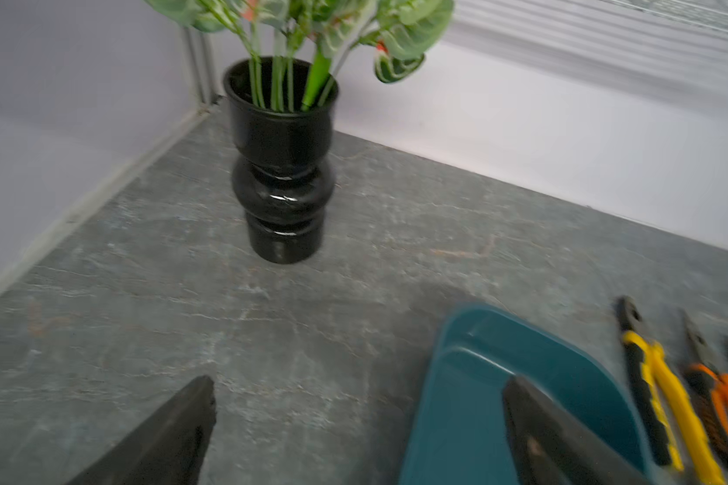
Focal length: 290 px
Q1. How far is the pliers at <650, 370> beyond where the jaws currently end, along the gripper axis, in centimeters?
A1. 15.8 cm

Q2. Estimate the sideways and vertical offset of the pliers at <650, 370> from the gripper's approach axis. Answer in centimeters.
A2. 32.7 cm to the right and 19.0 cm down

